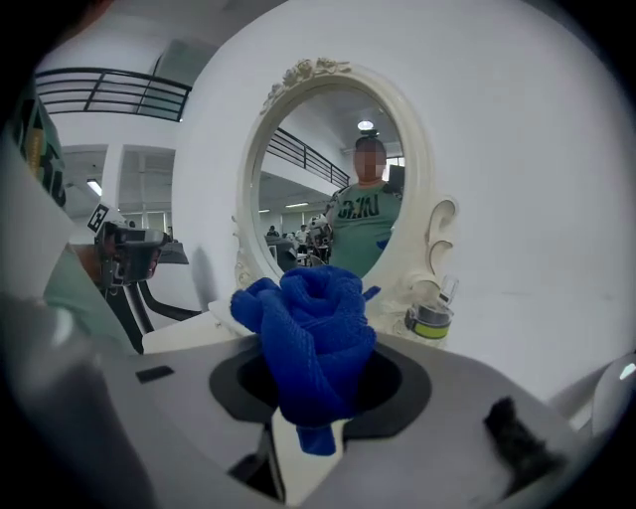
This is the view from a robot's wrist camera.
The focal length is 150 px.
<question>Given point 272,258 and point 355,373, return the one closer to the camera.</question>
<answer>Point 355,373.</answer>
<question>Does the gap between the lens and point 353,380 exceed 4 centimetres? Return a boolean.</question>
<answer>True</answer>
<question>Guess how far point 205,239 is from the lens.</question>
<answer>Roughly 78.2 centimetres.</answer>
